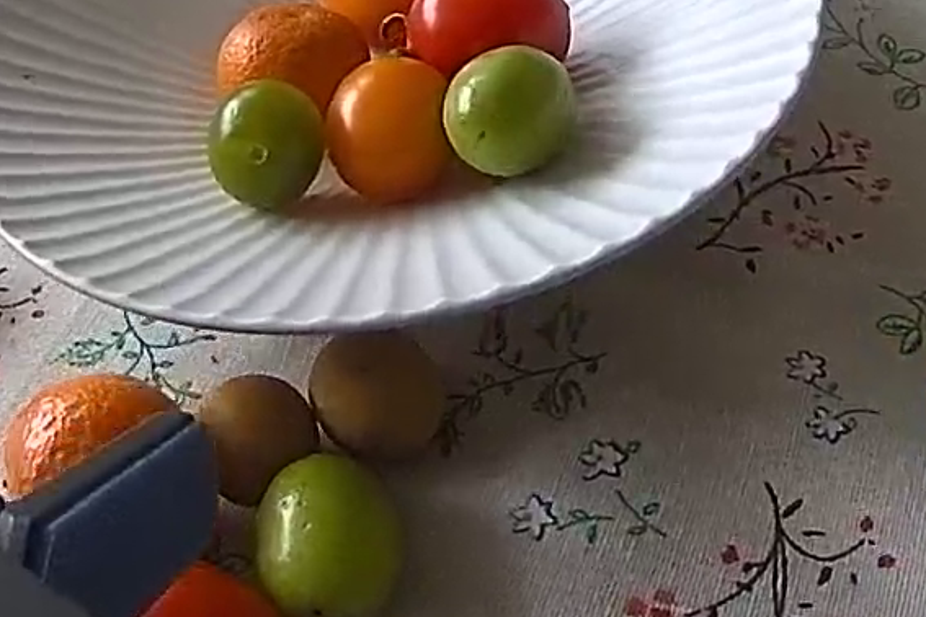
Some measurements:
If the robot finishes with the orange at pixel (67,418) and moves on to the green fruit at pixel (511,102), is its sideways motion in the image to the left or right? right
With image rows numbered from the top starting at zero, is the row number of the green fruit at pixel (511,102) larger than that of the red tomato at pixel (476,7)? yes
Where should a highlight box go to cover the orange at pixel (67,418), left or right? left
